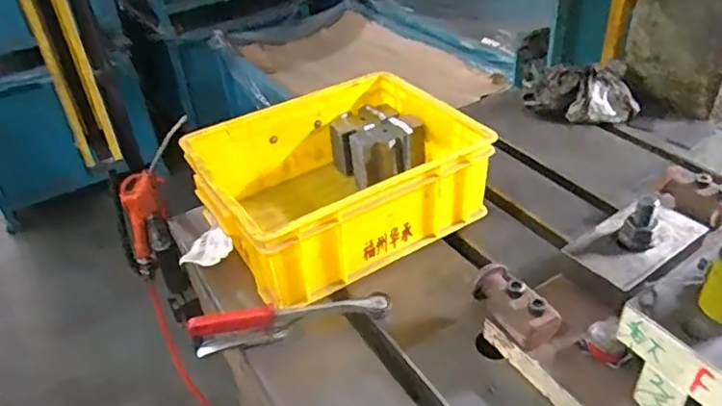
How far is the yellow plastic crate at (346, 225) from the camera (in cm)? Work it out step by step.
Edges: (218, 226), (497, 134)
True size parallel to the image plane ≈ 39.6 cm
Size in pixels = √((497 − 218)² + (226 − 134)²) = 294 px
Focal length ≈ 580 px
Distance = focal length × true size ÷ size in pixels = 580 × 39.6 ÷ 294 = 78.1 cm
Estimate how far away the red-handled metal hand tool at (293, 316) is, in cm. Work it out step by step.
Edges: (198, 338), (389, 296)
True size parallel to the image plane ≈ 21.3 cm
Size in pixels = √((389 − 198)² + (338 − 296)²) = 196 px
Distance = focal length × true size ÷ size in pixels = 580 × 21.3 ÷ 196 = 63.0 cm
